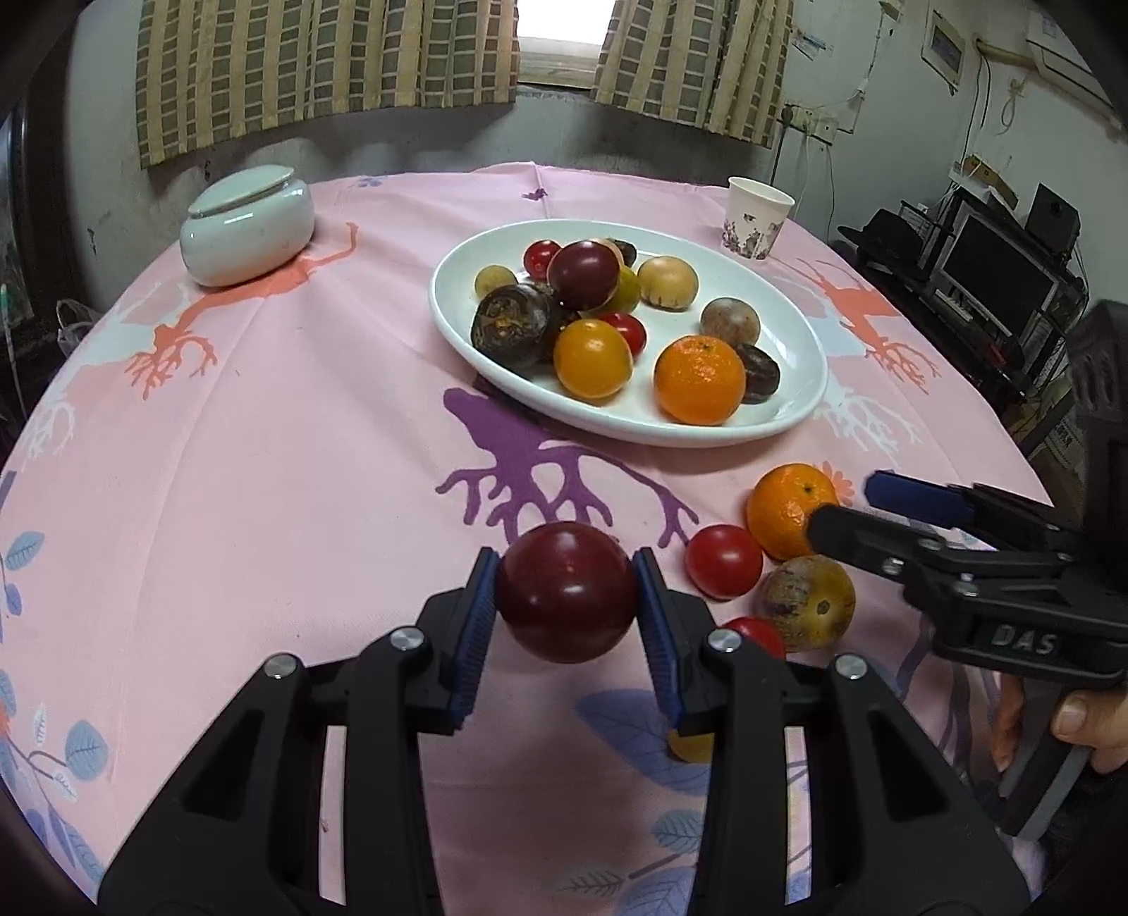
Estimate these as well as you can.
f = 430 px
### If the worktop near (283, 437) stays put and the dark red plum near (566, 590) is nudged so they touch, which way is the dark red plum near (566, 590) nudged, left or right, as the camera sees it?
left

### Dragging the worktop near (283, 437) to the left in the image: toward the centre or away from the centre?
away from the centre

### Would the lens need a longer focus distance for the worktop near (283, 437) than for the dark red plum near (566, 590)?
yes

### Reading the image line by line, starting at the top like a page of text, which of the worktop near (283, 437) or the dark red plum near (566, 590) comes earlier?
the worktop

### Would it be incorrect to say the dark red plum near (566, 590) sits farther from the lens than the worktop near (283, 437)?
yes

